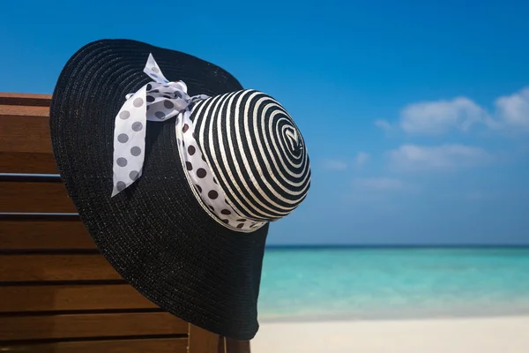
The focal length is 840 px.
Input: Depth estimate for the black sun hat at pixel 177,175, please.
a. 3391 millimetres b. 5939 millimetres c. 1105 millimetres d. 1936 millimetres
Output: c
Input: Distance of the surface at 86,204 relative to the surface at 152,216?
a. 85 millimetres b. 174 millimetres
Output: a
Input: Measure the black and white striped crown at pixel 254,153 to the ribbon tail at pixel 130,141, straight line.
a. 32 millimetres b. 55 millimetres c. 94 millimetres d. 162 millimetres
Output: d
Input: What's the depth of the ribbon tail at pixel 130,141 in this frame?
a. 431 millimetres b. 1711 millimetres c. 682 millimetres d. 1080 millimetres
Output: d
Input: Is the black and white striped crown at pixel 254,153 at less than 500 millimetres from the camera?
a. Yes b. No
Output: b
